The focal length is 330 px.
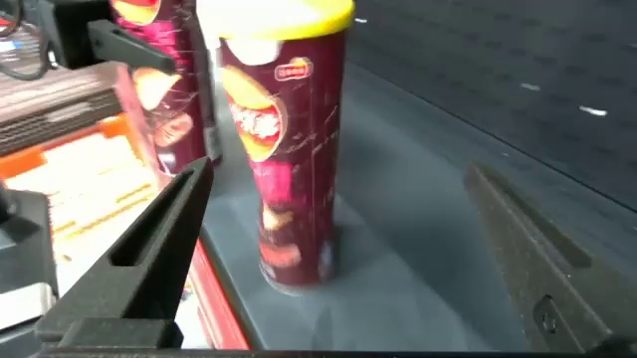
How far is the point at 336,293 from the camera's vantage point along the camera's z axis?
10.98 inches

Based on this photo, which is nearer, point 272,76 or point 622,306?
point 622,306

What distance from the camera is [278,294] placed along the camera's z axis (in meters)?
0.28

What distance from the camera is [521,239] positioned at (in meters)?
0.09

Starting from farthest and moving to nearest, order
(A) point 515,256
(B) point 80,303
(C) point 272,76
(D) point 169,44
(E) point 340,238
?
1. (E) point 340,238
2. (D) point 169,44
3. (C) point 272,76
4. (A) point 515,256
5. (B) point 80,303

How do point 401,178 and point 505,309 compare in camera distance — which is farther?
point 401,178

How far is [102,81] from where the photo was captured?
0.66m

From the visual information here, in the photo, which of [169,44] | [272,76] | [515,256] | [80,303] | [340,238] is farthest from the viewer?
[340,238]

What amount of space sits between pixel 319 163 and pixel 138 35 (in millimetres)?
167

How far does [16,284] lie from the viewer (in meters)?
0.39

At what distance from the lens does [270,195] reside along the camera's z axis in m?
0.22

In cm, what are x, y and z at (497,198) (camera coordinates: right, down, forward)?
(5.7, 0.7, 10.3)

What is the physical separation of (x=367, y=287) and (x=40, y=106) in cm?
68.6

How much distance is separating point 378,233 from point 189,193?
10.10 inches

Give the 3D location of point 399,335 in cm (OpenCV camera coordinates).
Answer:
(6.4, 12.4, 25.3)

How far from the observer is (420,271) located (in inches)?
11.69

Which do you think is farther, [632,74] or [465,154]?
[465,154]

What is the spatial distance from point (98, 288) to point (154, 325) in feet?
0.06

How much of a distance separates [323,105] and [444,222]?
0.23m

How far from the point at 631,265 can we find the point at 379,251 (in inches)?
8.27

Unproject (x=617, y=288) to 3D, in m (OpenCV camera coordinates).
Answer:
(0.067, 0.025, 0.072)

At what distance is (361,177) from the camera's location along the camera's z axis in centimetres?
39.7

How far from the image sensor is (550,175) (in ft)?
1.10
